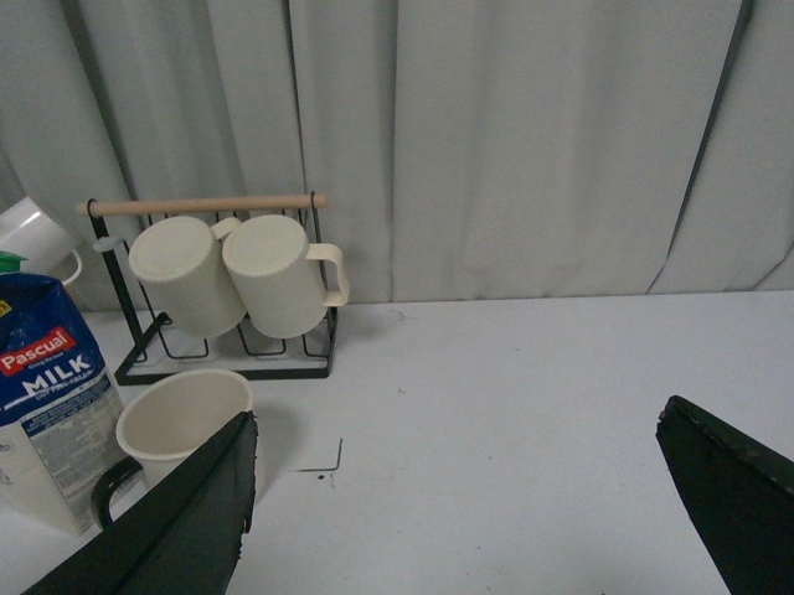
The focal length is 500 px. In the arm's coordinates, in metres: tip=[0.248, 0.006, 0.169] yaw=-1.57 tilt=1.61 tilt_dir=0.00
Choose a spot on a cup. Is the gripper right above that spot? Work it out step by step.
Cup: at (180, 423)
Going straight down, the gripper lands: below the picture
Gap right in the picture ≈ -0.192 m
Gap up in the picture ≈ 0.233 m
Picture right, in the arm's axes = (cos(yaw), sin(yaw)) = (cos(-1.57), sin(-1.57)) = (0.001, -1.000)
Picture up, in the arm's axes = (-sin(yaw), cos(yaw)) = (1.000, 0.001)
Move = gap right × picture right + gap up × picture up = -0.192 × (0.001, -1.000) + 0.233 × (1.000, 0.001) = (0.233, 0.192) m
Target = tip + move = (0.248, 0.006) + (0.233, 0.192) = (0.481, 0.198) m
Length of the move = √(0.233² + 0.192²) = 0.302 m
Lined up (within 0.02 m)? 0.302 ≥ 0.02, so no
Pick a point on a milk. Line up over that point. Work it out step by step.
Milk: at (50, 397)
Going straight down, the gripper lands: below the picture
Gap right in the picture ≈ -0.243 m
Gap up in the picture ≈ 0.181 m
Picture right, in the arm's axes = (cos(yaw), sin(yaw)) = (cos(-1.57), sin(-1.57)) = (0.001, -1.000)
Picture up, in the arm's axes = (-sin(yaw), cos(yaw)) = (1.000, 0.001)
Move = gap right × picture right + gap up × picture up = -0.243 × (0.001, -1.000) + 0.181 × (1.000, 0.001) = (0.181, 0.243) m
Target = tip + move = (0.248, 0.006) + (0.181, 0.243) = (0.429, 0.249) m
Length of the move = √(0.181² + 0.243²) = 0.303 m
Lined up already (within 0.02 m)? 0.303 ≥ 0.02, so no
